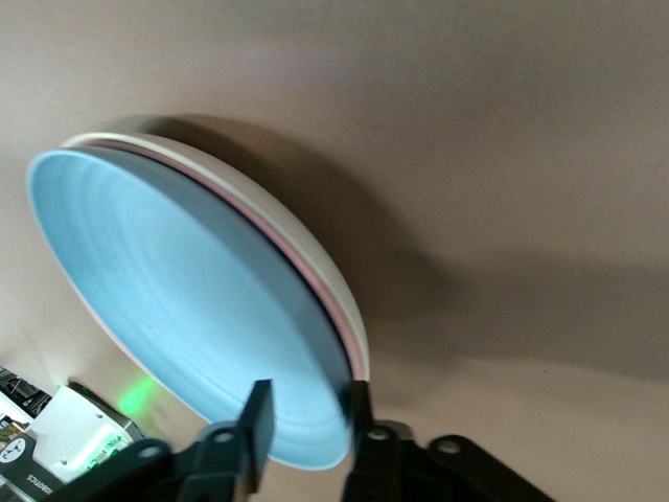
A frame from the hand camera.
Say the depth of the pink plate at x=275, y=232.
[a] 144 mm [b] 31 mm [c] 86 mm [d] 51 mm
a
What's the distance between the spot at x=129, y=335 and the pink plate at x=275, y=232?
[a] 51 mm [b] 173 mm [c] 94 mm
b
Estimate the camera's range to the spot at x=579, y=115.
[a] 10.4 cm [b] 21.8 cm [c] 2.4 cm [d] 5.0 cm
a
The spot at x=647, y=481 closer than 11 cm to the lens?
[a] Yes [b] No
b
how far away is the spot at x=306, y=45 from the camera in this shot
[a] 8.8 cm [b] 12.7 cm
b
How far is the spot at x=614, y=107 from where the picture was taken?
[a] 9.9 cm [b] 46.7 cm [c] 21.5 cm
a
